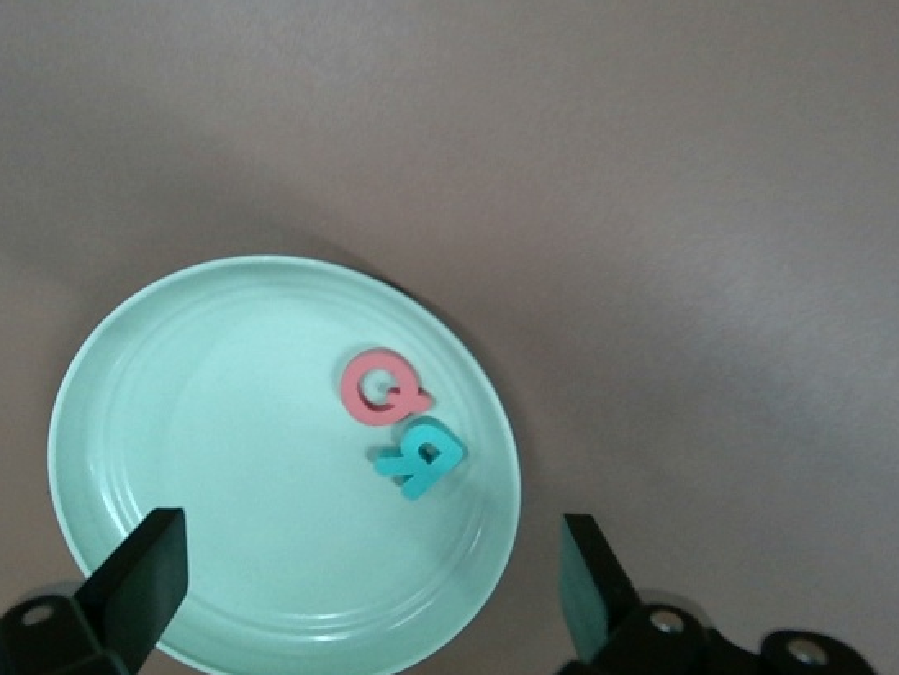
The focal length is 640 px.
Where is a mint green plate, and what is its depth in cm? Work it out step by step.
Pixel: (200, 405)
Opposite edges: (121, 305), (452, 636)
Apparent size = √((452 - 121)² + (636 - 305)²) = 468 px
Physical size ≈ 19.6 cm
Depth = focal length × physical size / apparent size = 640 × 19.6 / 468 = 26.8 cm
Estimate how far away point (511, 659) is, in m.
0.31
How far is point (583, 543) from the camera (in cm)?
13.2
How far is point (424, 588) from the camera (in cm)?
28.7
